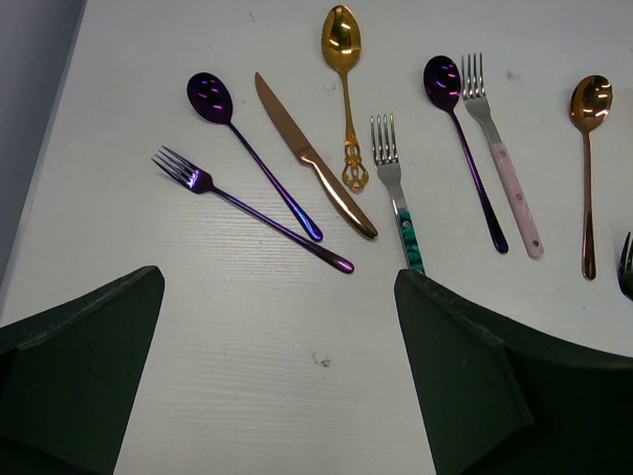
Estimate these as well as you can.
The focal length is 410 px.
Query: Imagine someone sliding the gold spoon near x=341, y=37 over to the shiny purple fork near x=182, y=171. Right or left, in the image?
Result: left
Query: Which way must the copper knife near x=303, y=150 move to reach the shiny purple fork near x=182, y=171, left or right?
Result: left
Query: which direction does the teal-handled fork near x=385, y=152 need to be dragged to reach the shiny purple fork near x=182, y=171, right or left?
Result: left
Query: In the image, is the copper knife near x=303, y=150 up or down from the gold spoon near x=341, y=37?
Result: down
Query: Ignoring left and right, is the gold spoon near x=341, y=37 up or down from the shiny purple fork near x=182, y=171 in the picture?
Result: up
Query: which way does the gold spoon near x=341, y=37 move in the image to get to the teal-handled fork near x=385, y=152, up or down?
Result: down
